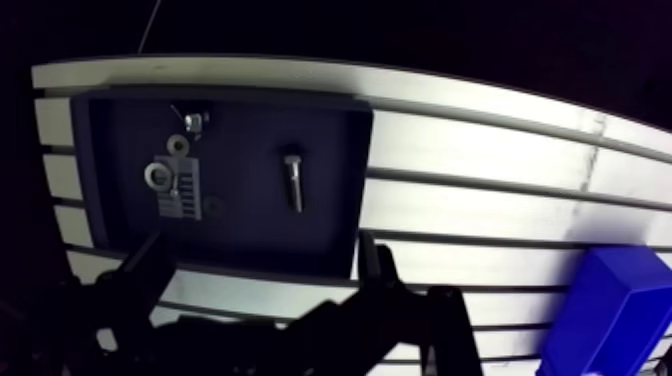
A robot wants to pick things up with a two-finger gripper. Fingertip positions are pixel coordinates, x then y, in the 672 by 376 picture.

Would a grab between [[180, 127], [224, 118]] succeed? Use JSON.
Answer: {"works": true}

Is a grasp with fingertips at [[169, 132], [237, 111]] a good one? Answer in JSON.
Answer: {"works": true}

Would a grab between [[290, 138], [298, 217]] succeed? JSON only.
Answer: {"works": true}

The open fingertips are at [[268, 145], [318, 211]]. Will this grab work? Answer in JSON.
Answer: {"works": false, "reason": "slips"}

